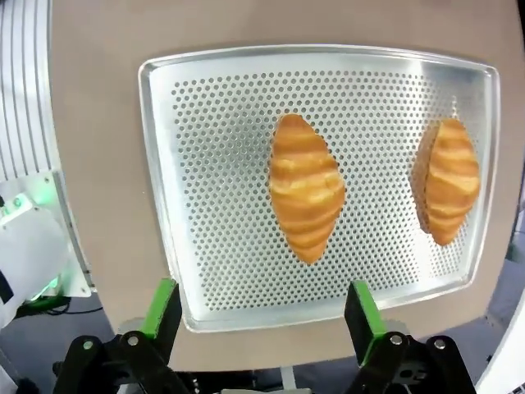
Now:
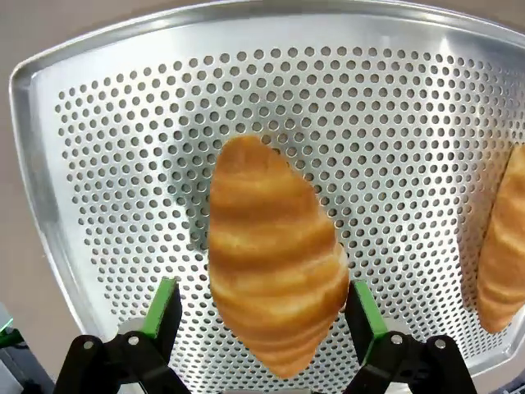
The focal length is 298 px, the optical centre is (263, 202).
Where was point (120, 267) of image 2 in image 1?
[206, 194]
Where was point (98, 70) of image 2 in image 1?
[205, 73]
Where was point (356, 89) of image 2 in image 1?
[345, 92]
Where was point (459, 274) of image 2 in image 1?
[413, 202]
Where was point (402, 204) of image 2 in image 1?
[372, 155]
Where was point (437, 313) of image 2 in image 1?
[402, 231]
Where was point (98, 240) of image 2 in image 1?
[193, 176]
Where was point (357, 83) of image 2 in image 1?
[345, 89]
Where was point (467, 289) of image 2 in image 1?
[421, 215]
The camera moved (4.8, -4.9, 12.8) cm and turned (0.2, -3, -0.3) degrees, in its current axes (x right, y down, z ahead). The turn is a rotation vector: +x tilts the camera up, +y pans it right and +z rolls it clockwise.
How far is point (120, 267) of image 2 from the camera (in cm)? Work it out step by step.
Same point in image 1: (206, 194)
Lens distortion: too large to triangulate
Depth ≈ 17.0 cm
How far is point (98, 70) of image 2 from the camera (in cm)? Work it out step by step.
Same point in image 1: (205, 73)
Lens distortion: too large to triangulate
Depth ≈ 13.0 cm
